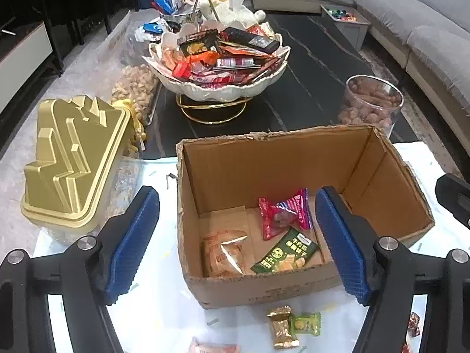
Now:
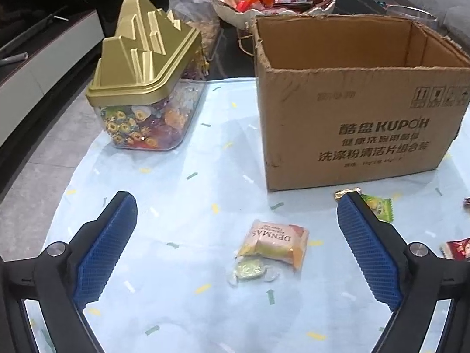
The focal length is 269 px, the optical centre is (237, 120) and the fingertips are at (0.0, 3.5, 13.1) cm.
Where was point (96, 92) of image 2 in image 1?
[27, 213]
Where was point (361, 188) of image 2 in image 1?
[291, 306]
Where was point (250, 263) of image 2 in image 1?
out of view
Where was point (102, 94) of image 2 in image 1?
[33, 216]
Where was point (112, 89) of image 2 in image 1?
[42, 214]
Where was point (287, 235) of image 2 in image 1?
out of view
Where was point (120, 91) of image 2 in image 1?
[50, 218]
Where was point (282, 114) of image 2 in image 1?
[205, 293]
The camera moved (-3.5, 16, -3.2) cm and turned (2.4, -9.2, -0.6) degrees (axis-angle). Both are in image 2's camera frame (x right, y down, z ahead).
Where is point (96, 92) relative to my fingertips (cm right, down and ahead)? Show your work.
Match in image 1: (27, 213)
Lens distortion: too large to triangulate
Depth ≈ 31.2 cm
Right of the camera ≈ -18.1 cm
Down from the camera ≈ -3.5 cm
From the fingertips = (right, down, depth) - fingertips = (-18.1, -3.5, 31.2) - (0.0, 3.5, 13.1) = (-18.1, -7.0, 18.1) cm
Is that point where the fingertips would close? no
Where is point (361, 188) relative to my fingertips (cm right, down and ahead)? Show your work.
Match in image 1: (291, 306)
Lens distortion: too large to triangulate
Depth ≈ 27.8 cm
Right of the camera ≈ 14.3 cm
Down from the camera ≈ 7.8 cm
From the fingertips = (right, down, depth) - fingertips = (14.3, 7.8, 27.8) - (0.0, 3.5, 13.1) = (14.3, 4.3, 14.7) cm
Is that point where the fingertips would close? no
